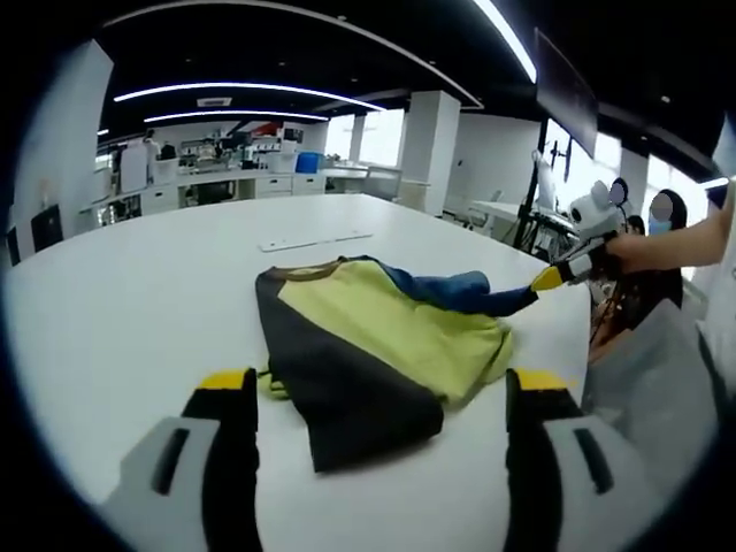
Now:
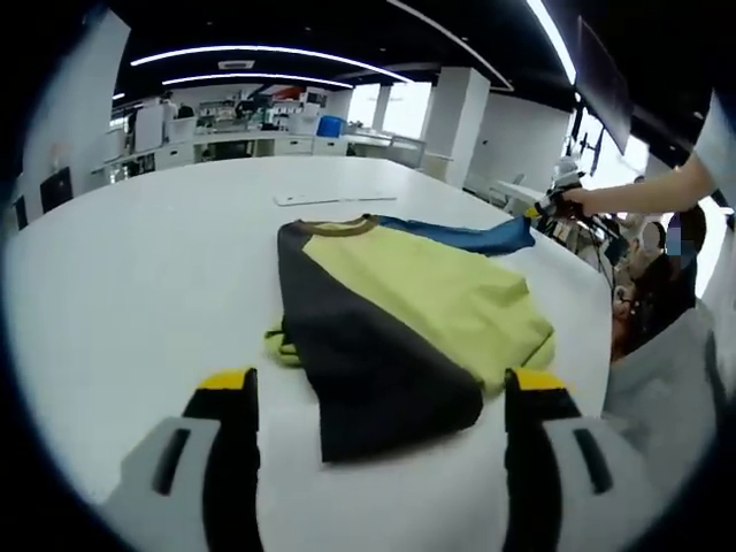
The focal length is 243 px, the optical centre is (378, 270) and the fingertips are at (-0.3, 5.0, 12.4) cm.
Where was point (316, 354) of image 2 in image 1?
[300, 386]
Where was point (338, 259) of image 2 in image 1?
[310, 302]
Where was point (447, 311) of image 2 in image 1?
[411, 339]
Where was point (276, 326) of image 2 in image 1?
[264, 366]
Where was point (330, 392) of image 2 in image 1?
[315, 417]
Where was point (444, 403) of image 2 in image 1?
[411, 417]
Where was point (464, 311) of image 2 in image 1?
[426, 337]
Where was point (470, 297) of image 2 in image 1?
[433, 324]
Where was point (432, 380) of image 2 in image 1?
[396, 398]
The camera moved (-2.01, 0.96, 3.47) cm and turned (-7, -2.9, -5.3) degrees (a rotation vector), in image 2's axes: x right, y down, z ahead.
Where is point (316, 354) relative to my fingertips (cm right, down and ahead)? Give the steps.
In image 1: (300, 386)
Lens distortion: too large to triangulate
Depth ≈ 15.9 cm
Right of the camera ≈ -4.4 cm
Down from the camera ≈ 5.9 cm
Offset = (right, down, depth) − fingertips = (-4.4, 5.9, 15.9) − (-0.3, 5.0, 12.4) = (-4.1, 0.9, 3.5) cm
Between the fingers? no
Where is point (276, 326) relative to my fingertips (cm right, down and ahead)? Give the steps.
In image 1: (264, 366)
Lens distortion: too large to triangulate
Depth ≈ 18.0 cm
Right of the camera ≈ -8.3 cm
Down from the camera ≈ 4.5 cm
Offset = (right, down, depth) − fingertips = (-8.3, 4.5, 18.0) − (-0.3, 5.0, 12.4) = (-8.0, -0.5, 5.6) cm
Between the fingers? no
